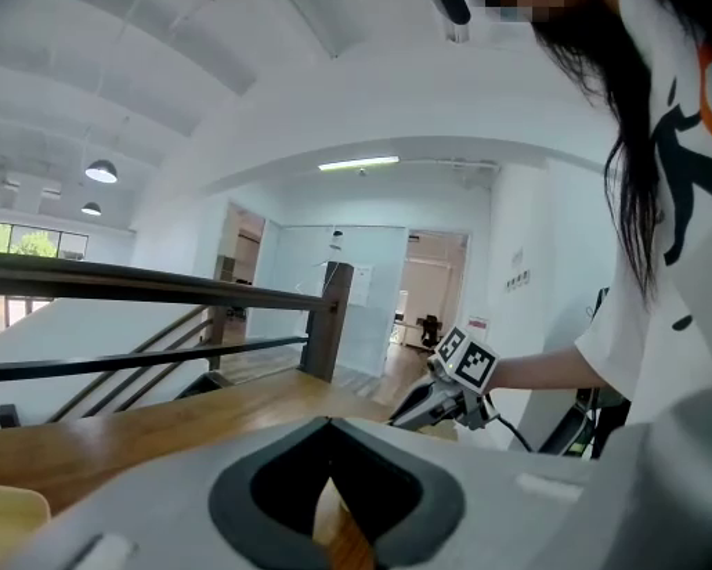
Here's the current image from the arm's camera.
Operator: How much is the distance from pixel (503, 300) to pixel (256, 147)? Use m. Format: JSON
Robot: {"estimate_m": 2.78}
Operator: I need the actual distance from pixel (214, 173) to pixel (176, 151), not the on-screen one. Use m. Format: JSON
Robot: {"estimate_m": 2.10}
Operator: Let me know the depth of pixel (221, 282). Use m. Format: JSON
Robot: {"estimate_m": 0.60}
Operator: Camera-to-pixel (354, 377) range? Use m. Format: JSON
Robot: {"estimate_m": 2.86}
